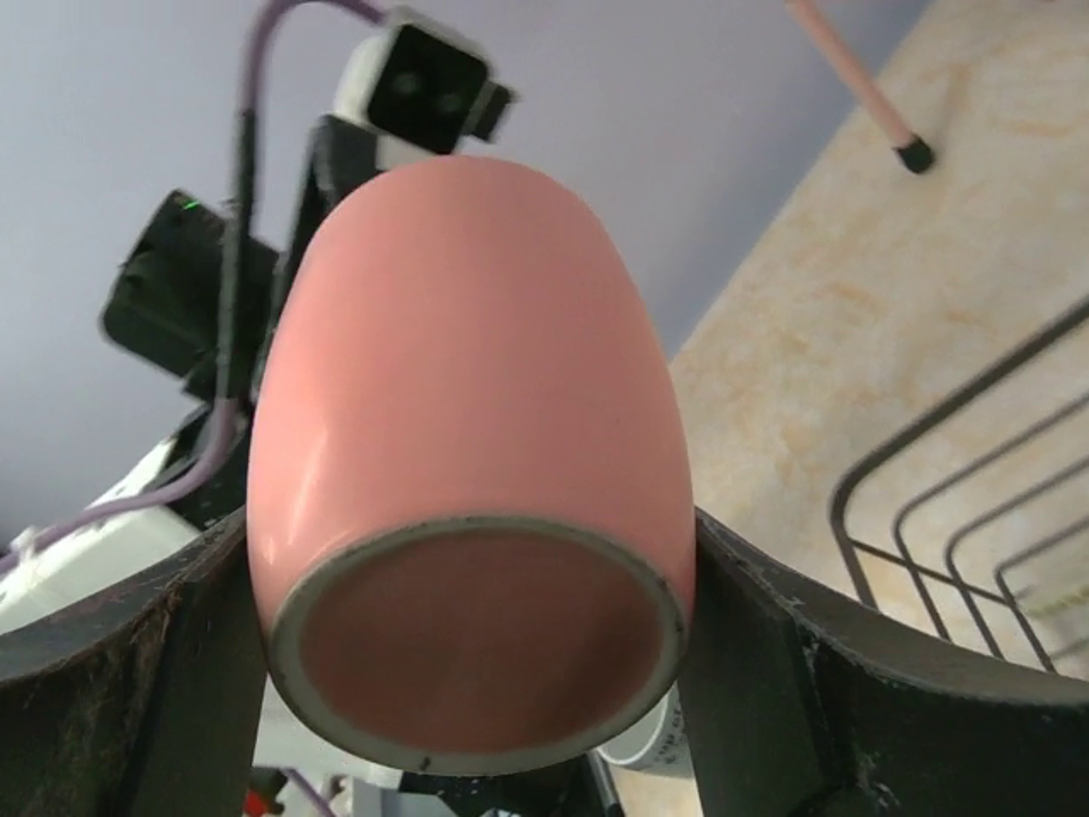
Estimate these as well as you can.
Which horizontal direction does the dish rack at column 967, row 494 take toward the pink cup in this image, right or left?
left
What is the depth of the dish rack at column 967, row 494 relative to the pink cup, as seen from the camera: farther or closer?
farther
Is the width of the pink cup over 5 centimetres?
yes
